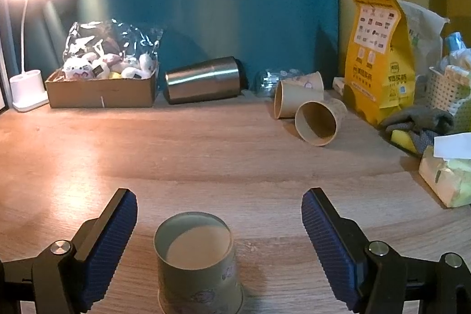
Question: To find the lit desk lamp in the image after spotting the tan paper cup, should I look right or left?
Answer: left

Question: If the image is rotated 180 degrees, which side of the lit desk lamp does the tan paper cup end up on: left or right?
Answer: left

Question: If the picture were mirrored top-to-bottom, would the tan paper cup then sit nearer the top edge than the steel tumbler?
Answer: yes

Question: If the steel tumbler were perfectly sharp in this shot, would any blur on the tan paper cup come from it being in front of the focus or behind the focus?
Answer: in front of the focus

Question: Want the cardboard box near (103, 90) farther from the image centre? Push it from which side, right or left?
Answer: right

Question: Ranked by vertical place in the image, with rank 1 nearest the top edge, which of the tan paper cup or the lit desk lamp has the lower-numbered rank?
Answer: the lit desk lamp

